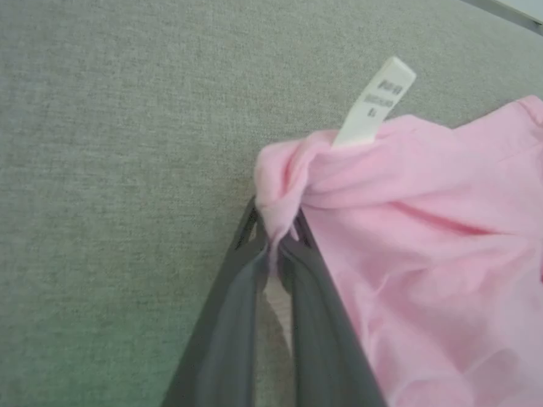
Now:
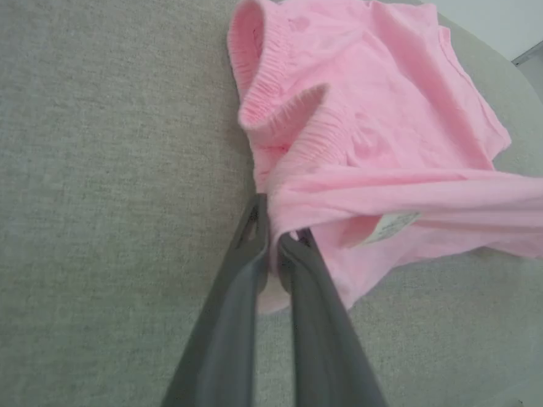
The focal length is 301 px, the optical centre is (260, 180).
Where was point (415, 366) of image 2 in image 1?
out of view
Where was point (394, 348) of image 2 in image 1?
out of view
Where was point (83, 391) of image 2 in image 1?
out of view
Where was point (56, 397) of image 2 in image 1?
out of view
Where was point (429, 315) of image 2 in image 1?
out of view
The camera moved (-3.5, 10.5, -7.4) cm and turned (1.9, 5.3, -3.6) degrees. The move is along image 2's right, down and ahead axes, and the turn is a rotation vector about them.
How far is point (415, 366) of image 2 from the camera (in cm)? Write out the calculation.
In image 1: out of view, so can't triangulate
Estimated depth: about 18.9 cm
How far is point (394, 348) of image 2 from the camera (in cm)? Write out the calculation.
In image 1: out of view, so can't triangulate
Estimated depth: about 18.4 cm
